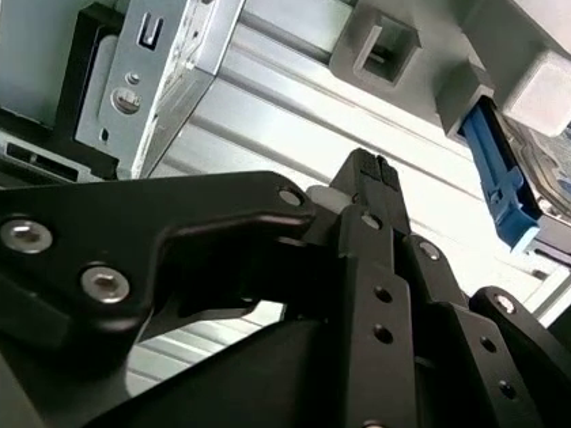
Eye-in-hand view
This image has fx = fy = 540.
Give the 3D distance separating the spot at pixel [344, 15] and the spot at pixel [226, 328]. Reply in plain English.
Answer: Roughly 0.289 metres in a straight line.
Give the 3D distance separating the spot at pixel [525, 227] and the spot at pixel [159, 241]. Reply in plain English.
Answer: Roughly 0.167 metres in a straight line.
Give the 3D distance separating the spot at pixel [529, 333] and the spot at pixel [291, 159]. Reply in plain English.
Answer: Roughly 0.293 metres in a straight line.
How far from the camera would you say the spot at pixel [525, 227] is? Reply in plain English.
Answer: It's 0.207 metres away.
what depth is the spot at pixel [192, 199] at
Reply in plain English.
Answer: That's 0.100 metres.
